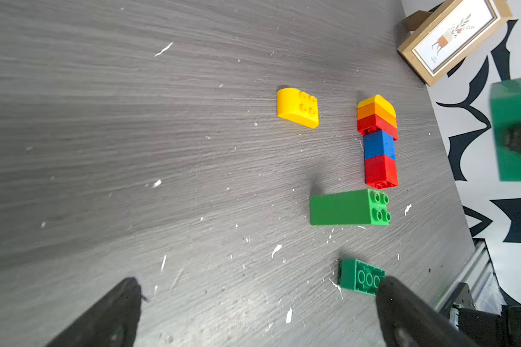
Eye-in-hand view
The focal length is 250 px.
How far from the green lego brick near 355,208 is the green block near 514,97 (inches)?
5.4 inches

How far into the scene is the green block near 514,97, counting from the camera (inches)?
6.3 inches

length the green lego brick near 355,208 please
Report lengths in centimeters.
7.9 centimeters

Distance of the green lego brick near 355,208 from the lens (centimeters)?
24.5 centimeters

